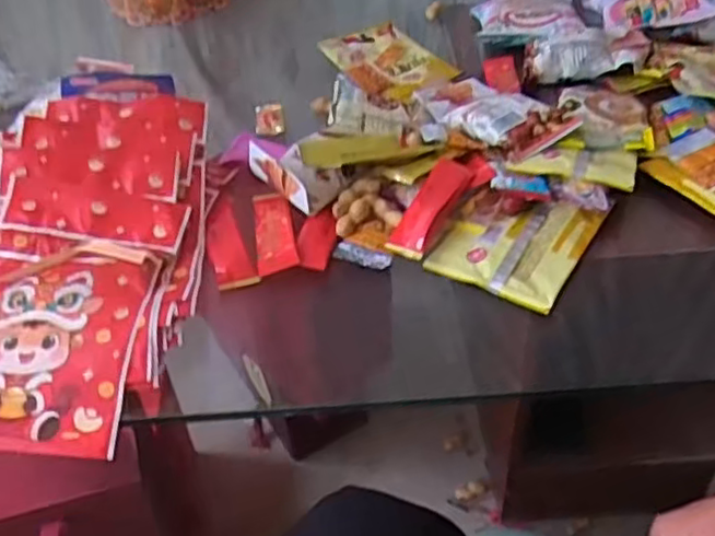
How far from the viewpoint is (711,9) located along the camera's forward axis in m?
0.73

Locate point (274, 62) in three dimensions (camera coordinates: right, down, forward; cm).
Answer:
(-11.9, -29.6, 105.2)

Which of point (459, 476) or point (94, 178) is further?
point (459, 476)

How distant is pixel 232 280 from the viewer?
0.56 metres

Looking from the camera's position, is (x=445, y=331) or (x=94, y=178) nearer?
(x=94, y=178)

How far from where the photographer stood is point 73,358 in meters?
0.49

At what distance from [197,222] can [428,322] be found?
0.48 m

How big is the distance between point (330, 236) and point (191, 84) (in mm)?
555

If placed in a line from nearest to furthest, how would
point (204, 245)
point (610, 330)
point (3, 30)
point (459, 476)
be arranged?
point (204, 245), point (610, 330), point (459, 476), point (3, 30)

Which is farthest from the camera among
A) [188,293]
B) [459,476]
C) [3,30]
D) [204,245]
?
[3,30]

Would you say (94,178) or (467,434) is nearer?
(94,178)

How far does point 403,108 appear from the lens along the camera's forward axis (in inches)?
27.26

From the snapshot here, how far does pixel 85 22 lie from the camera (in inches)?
41.27

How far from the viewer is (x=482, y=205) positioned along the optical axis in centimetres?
58.6

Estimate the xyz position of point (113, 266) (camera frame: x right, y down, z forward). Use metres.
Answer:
(-0.180, -0.001, 0.537)

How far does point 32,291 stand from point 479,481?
0.59 m

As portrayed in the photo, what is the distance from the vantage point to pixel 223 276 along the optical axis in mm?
564

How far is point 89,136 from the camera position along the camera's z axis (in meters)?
0.60

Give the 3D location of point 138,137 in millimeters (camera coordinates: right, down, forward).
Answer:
(-182, -109, 606)

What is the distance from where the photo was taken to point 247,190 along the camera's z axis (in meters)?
0.63

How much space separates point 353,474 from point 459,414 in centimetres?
16.3

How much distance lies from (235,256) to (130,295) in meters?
0.09

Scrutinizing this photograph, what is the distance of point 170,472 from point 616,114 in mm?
687
